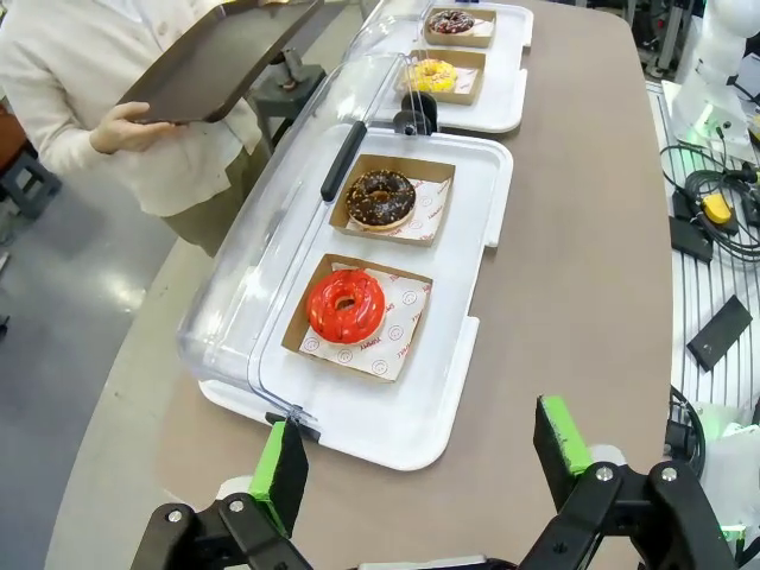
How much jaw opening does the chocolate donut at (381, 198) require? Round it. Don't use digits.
nine centimetres
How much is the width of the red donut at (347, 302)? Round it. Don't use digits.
nine centimetres
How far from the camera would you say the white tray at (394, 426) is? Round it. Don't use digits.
forty-four centimetres
